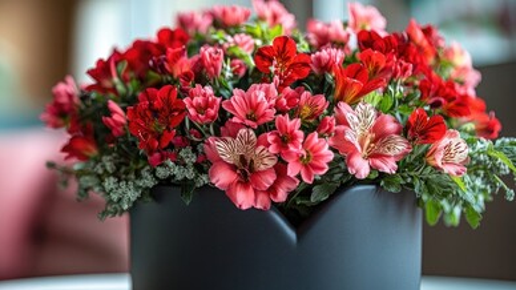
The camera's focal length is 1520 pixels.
Prompt: Is the alstroemeria blossom @ (241, 169) more than 0.03 metres wide, edge to edge? Yes or no?
Response: yes

Prompt: Judging by the image, how wide do you think the red flower @ (156, 117) is?
Response: approximately 0.06 metres

